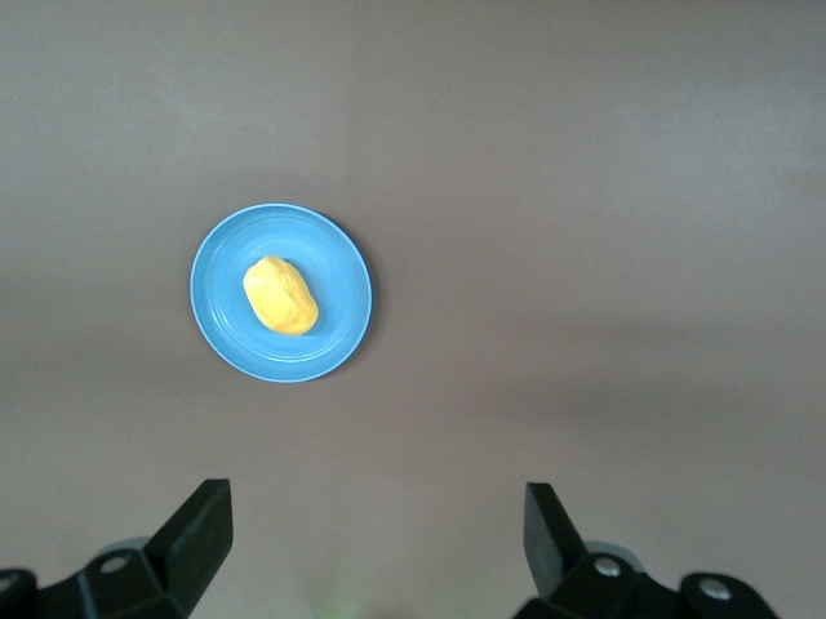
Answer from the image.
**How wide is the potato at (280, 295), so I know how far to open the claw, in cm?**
Approx. 6.0 cm.

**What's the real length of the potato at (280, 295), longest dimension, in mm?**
Approx. 87 mm.

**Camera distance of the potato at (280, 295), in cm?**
Approx. 51.5 cm.

